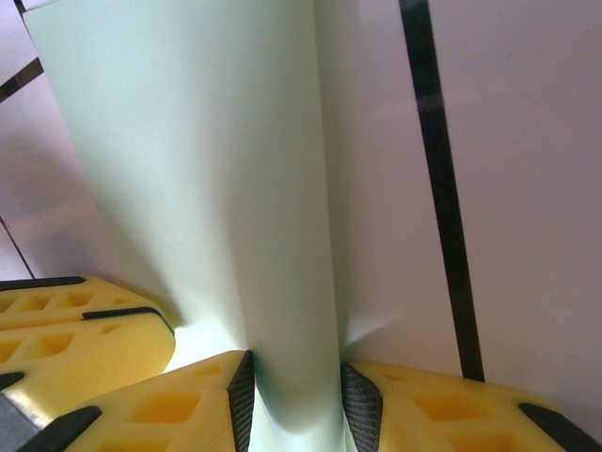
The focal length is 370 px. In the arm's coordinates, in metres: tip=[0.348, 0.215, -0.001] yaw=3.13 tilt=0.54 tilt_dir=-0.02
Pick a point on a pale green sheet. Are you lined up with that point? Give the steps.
Pale green sheet: at (189, 99)
Spot straight below the gripper: (308, 367)
Error right in the picture ≈ -0.021 m
Error up in the picture ≈ 0.064 m
Picture right, in the arm's axes = (cos(yaw), sin(yaw)) = (cos(3.13), sin(3.13)) = (-1.000, 0.012)
Picture up, in the arm's axes = (-sin(yaw), cos(yaw)) = (-0.012, -1.000)
Move = error right × picture right + error up × picture up = -0.021 × (-1.000, 0.012) + 0.064 × (-0.012, -1.000) = (0.020, -0.064) m
Target = tip + move = (0.348, 0.215) + (0.020, -0.064) = (0.368, 0.151) m
Distance to move = √(0.020² + (-0.064)²) = 0.067 m
Lined up (within 0.02 m)? 0.067 ≥ 0.02, so no
